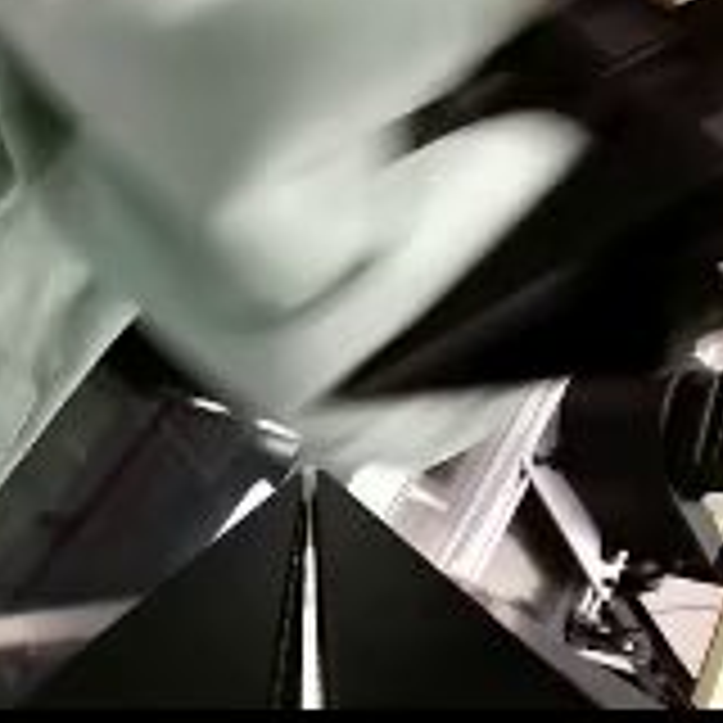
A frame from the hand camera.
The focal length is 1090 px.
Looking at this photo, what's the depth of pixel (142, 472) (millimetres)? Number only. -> 474
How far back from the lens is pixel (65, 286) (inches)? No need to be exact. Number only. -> 17
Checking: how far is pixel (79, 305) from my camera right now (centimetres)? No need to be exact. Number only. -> 43
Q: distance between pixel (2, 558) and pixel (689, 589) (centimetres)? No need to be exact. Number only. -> 58
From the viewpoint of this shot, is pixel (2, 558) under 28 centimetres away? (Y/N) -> N
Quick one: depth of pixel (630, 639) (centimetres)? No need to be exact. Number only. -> 76
